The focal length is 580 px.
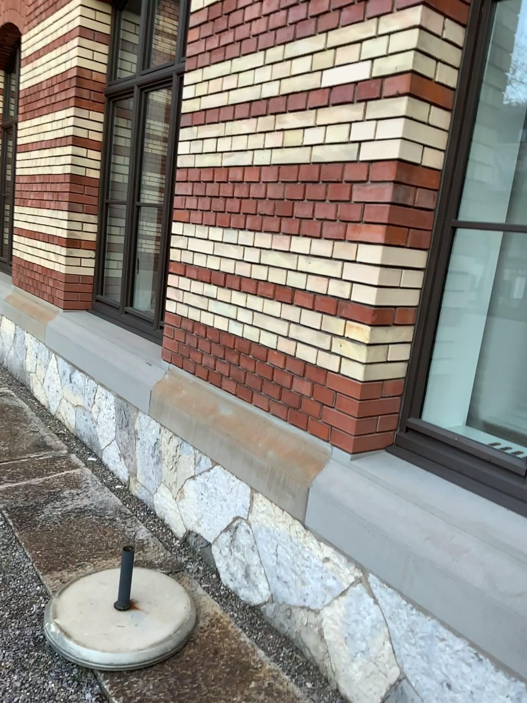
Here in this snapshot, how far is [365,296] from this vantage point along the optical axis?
7.03ft

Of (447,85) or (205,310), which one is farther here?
(205,310)

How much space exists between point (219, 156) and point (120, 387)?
5.24 ft

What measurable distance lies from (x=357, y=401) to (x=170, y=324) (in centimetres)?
145

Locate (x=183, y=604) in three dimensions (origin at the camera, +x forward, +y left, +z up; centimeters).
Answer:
(238, 32, -106)

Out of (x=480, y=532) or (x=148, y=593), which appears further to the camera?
(x=148, y=593)

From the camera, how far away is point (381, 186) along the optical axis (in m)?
2.06

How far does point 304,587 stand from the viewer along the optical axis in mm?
2250

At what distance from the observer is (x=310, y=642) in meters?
2.25

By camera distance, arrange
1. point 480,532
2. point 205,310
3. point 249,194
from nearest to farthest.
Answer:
point 480,532, point 249,194, point 205,310

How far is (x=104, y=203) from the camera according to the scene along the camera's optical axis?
15.5 feet

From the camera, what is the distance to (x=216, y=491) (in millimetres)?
2770

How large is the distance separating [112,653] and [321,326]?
4.66ft

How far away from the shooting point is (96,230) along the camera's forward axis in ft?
15.6

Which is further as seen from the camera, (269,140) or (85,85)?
(85,85)

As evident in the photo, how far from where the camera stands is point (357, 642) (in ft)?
6.57

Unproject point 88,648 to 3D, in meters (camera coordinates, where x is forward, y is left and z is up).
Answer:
(2.10, 0.63, -1.10)

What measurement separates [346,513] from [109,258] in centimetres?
343

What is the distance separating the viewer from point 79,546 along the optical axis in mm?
2787

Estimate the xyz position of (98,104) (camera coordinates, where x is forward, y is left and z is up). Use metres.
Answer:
(4.52, 1.27, 1.86)

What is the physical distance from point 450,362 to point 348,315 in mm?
617

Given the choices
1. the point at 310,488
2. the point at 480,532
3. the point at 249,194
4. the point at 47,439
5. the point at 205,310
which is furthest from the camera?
the point at 47,439

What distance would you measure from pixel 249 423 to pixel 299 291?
64 centimetres
